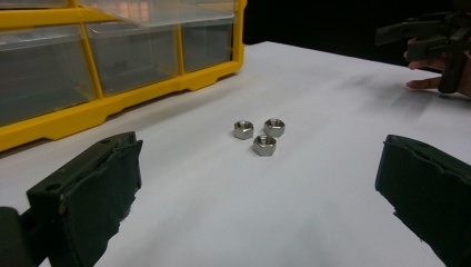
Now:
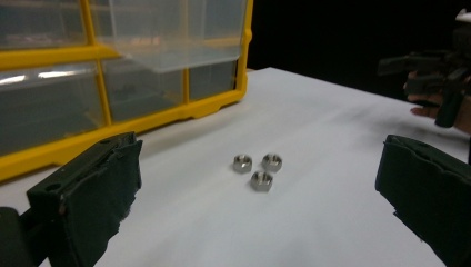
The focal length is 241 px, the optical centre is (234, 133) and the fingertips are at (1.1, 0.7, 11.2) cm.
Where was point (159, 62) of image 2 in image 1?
[148, 20]
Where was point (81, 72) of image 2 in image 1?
[64, 36]
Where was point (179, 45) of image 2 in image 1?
[169, 7]
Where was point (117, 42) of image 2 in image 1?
[101, 3]
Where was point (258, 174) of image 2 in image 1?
[260, 137]
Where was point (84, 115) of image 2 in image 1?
[74, 88]
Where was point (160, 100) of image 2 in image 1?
[154, 73]
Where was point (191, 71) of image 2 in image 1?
[185, 40]
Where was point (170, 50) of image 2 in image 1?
[160, 11]
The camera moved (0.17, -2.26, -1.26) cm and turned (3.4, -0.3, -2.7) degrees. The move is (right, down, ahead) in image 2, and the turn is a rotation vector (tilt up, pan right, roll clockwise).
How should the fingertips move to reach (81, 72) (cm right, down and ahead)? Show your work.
Match in image 1: (64, 36)
Lens distortion: small
Corrected for the turn = (64, 36) rotated by (-3.4, 0.3, 2.7) degrees = (74, 45)
Shift in y = 45 - 72 = -27 px
Pixels from centre = 45 - 133 = -88 px
Depth = (focal length · move down - pixels from centre · move ahead) / shift = (241 · (-2.26) - (-88) · (-1.26)) / (-27) = (-544.66 - 110.88) / (-27) = -655.54 / (-27) = 24.3 cm
Right of the camera = (x - centre x) · depth / focal length = (81 - 234) · 24.3 / 241 = -15.4 cm
Down from the camera = (y - centre y) · depth / focal length = (72 - 133) · 24.3 / 241 = -6.2 cm
Offset = (right, down, depth) - fingertips = (-15.4, -6.2, 24.3) - (1.1, 0.7, 11.2) = (-16.5, -6.9, 13.1) cm
Between the fingers? no
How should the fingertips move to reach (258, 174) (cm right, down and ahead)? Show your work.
Match in image 1: (260, 137)
Lens distortion: small
Corrected for the turn = (260, 137) rotated by (-3.4, 0.3, 2.7) degrees = (261, 153)
Shift in y = 153 - 174 = -21 px
Pixels from centre = 153 - 133 = 20 px
Depth = (focal length · move down - pixels from centre · move ahead) / shift = (241 · (-2.26) - 20 · (-1.26)) / (-21) = (-544.66 - (-25.2)) / (-21) = -519.46 / (-21) = 24.7 cm
Right of the camera = (x - centre x) · depth / focal length = (258 - 234) · 24.7 / 241 = 2.5 cm
Down from the camera = (y - centre y) · depth / focal length = (174 - 133) · 24.7 / 241 = 4.2 cm
Offset = (right, down, depth) - fingertips = (2.5, 4.2, 24.7) - (1.1, 0.7, 11.2) = (1.4, 3.5, 13.5) cm
Between the fingers? no
